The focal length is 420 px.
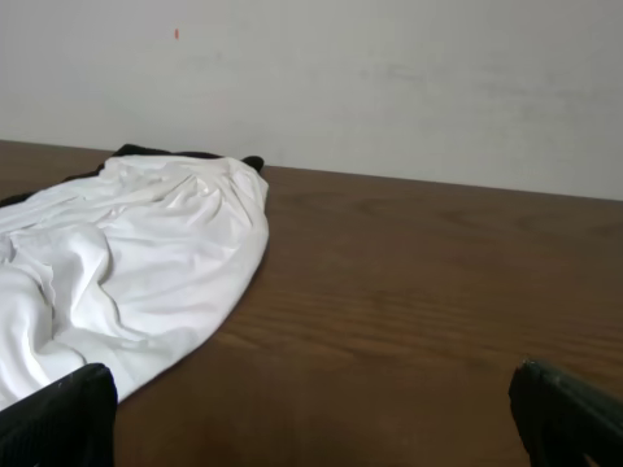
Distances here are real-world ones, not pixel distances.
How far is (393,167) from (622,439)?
1.882ft

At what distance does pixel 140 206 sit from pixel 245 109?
22.7cm

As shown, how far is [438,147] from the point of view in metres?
0.598

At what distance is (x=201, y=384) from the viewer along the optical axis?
11.23 inches

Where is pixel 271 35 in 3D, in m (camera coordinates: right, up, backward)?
(-0.050, 0.250, -0.532)

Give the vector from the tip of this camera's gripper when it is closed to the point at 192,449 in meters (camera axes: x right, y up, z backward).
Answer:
(-0.069, -0.093, -0.151)

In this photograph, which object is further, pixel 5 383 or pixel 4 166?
pixel 4 166

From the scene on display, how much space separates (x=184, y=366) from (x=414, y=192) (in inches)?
15.54

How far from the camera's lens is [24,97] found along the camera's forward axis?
0.586m

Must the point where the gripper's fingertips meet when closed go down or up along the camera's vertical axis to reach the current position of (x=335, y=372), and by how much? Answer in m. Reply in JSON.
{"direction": "down", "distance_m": 0.067}

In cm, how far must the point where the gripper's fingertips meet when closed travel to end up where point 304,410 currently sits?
19.8

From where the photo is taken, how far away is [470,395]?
0.298 meters

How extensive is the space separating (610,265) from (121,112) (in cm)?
64.7

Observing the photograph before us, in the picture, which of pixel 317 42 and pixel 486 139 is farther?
pixel 486 139

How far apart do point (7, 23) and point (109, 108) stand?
15.2 centimetres

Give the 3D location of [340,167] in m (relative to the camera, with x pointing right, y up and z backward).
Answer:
(0.043, 0.096, -0.621)

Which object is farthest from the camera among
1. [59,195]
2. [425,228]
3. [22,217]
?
[425,228]

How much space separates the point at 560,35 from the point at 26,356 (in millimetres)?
636

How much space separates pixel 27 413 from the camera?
2.69 inches

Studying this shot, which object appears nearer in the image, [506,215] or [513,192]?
[506,215]

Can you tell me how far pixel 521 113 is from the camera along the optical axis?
56.8 cm

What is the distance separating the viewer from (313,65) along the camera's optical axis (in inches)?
21.58

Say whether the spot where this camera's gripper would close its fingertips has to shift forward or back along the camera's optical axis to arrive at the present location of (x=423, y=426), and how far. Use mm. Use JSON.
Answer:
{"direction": "forward", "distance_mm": 178}

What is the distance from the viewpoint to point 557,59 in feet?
1.741

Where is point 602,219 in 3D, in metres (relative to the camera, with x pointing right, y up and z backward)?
(0.392, 0.018, -0.560)

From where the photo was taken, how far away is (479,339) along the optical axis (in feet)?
1.136

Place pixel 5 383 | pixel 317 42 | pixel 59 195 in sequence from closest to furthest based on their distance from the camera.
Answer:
pixel 5 383, pixel 59 195, pixel 317 42
